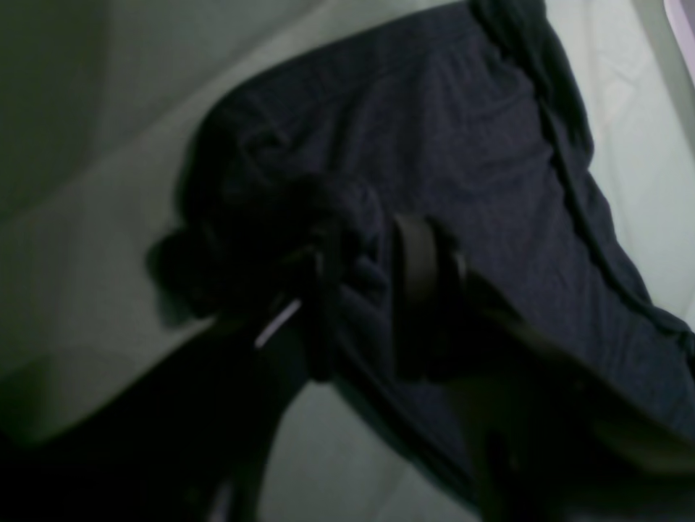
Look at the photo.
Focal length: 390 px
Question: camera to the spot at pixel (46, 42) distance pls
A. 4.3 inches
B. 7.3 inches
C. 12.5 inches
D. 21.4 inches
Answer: B

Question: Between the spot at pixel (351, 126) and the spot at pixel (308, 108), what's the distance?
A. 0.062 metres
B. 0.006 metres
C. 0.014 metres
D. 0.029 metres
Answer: D

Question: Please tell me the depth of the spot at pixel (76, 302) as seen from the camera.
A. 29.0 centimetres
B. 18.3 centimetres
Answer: B

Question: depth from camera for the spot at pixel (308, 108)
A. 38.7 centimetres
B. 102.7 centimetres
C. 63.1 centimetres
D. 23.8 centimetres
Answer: D

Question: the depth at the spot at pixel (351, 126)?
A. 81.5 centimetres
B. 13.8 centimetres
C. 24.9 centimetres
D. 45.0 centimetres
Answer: C

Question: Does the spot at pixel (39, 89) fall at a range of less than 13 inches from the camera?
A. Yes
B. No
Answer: A

